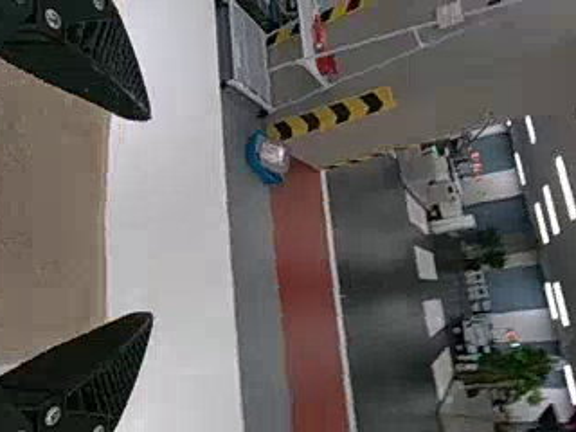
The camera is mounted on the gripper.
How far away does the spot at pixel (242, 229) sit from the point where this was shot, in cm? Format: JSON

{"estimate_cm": 208.3}

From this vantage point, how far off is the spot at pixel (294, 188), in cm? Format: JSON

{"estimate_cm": 274.9}

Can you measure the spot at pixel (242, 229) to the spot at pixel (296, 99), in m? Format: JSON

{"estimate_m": 0.850}

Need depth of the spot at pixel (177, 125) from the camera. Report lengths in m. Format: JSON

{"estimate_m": 0.496}

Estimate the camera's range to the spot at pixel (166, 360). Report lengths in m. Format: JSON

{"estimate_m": 0.411}

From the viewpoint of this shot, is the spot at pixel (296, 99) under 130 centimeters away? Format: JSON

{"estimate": false}

